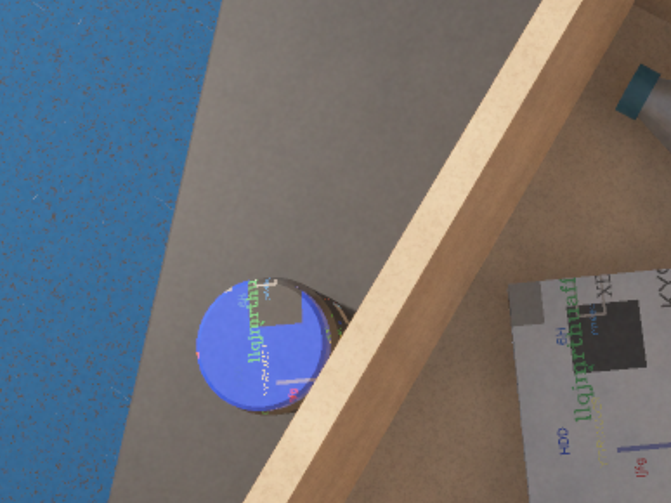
Determine the distance from the jar at 269,344 to the spot at pixel 567,354. Answer in cm. Roughly is fine. Return JSON.
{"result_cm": 16}

Can you tell how much farther the camera is from the spot at pixel 293,9 than from the jar at 269,344, in cm? Roughly is fine. Return JSON.
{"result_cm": 13}

camera to the spot at pixel 567,354 distance pls
Answer in cm. Roughly is fine. Return JSON.
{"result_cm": 49}

Estimate the distance between the camera and the spot at pixel 640,302. Answer in cm. Roughly is fine. Return JSON.
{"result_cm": 49}

What is the distance between the spot at pixel 640,302 and the spot at pixel 293,9, measured point to point, in cm? Roughly is fine. Return JSON.
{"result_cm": 28}

Does the spot at pixel 75,28 fall at a range of less than 60cm from the camera? Return JSON.
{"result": false}

Is the camera more than 110cm away from the spot at pixel 507,259? Return JSON.
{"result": false}

Give me the range from the camera to the spot at pixel 593,89. Answer in cm. Roughly is fine. Return JSON.
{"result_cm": 53}

